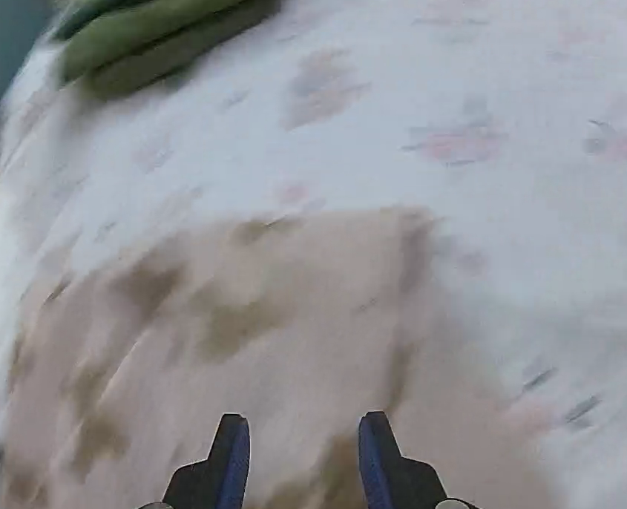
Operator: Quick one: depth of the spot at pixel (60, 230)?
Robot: approx. 330 mm
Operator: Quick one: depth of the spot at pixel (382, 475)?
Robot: approx. 86 mm
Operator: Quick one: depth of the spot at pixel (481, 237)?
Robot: approx. 176 mm
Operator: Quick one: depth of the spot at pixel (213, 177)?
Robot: approx. 287 mm
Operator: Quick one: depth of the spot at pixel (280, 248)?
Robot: approx. 199 mm
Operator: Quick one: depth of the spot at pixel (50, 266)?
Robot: approx. 311 mm
